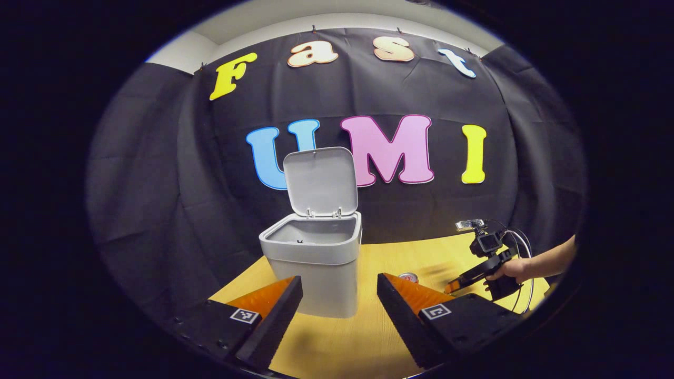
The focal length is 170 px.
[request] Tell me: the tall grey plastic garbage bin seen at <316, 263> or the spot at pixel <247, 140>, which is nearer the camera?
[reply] the tall grey plastic garbage bin seen at <316, 263>
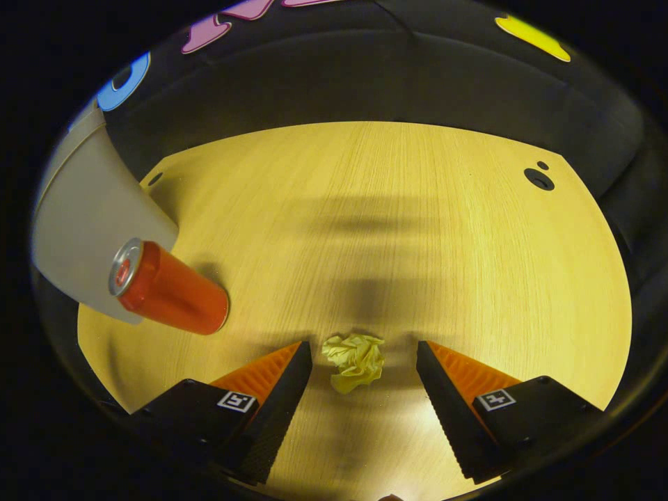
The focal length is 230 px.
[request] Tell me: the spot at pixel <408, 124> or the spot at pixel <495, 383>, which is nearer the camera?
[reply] the spot at pixel <495, 383>
